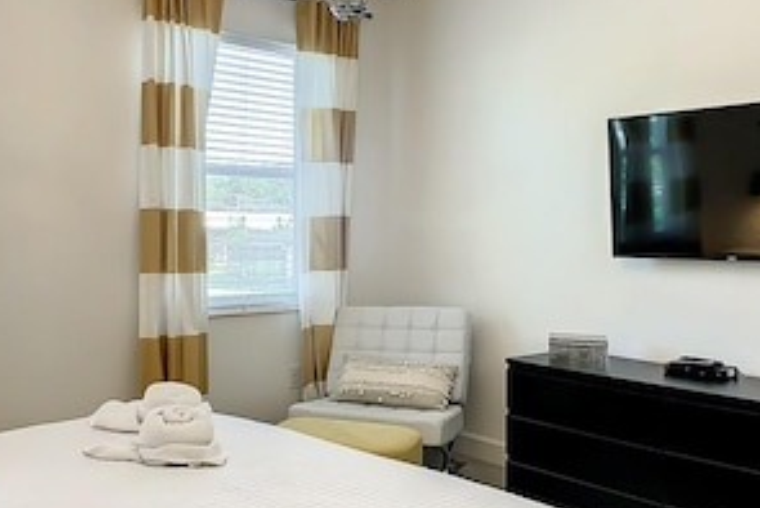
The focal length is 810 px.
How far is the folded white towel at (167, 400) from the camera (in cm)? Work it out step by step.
Edges: (139, 407), (203, 394)
Real size ~ 20.4 cm
Size in pixels = sqrt((203 - 139)**2 + (407 - 394)**2) = 65 px
Depth = focal length * real size / size in pixels = 810 * 20.4 / 65 = 254.2 cm
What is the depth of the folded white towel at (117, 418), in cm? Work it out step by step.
Edges: (89, 418), (139, 421)
Real size ~ 15.7 cm
Size in pixels = sqrt((139 - 89)**2 + (421 - 418)**2) = 50 px
Depth = focal length * real size / size in pixels = 810 * 15.7 / 50 = 254.3 cm
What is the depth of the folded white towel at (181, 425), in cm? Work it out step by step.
Edges: (137, 429), (214, 424)
Real size ~ 20.8 cm
Size in pixels = sqrt((214 - 137)**2 + (429 - 424)**2) = 77 px
Depth = focal length * real size / size in pixels = 810 * 20.8 / 77 = 218.8 cm
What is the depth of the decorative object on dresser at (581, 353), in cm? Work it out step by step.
Edges: (547, 348), (607, 353)
Real size ~ 26.6 cm
Size in pixels = sqrt((607 - 547)**2 + (353 - 348)**2) = 60 px
Depth = focal length * real size / size in pixels = 810 * 26.6 / 60 = 359.1 cm
